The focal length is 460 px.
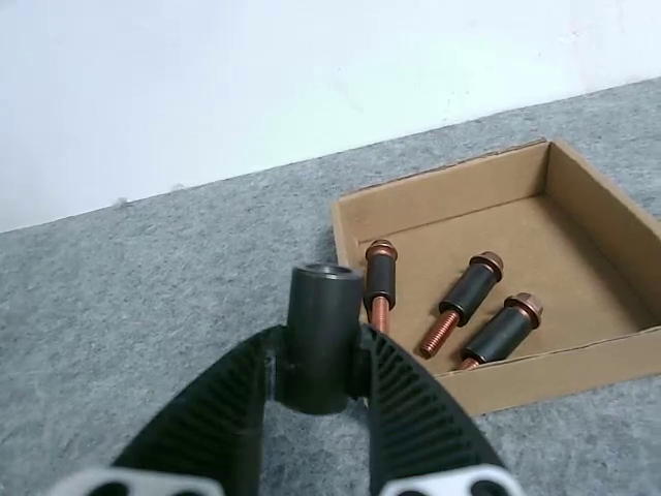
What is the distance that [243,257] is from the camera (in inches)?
13.92

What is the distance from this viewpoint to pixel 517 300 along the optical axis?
0.234 meters

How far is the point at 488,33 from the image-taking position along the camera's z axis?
393 millimetres

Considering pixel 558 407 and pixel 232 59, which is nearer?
pixel 558 407

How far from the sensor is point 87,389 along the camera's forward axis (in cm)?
28.6

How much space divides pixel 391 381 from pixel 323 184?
32.0cm

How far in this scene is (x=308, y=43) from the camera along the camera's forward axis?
393mm

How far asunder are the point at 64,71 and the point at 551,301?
0.421 m

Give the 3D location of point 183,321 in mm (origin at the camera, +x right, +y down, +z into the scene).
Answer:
(-106, 49, 312)

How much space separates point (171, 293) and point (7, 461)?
134 mm

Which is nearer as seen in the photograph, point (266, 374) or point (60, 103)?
point (266, 374)

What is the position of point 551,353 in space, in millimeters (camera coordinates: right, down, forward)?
(84, 42, 188)

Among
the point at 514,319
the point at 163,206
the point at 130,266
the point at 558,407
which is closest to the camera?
the point at 558,407

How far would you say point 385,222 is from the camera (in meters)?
0.320

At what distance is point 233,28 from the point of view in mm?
384

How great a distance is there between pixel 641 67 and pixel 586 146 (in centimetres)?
12.6

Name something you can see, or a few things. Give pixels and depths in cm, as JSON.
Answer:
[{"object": "dark held sleeve", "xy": [321, 335], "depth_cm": 12.3}]

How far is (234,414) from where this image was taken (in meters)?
0.090
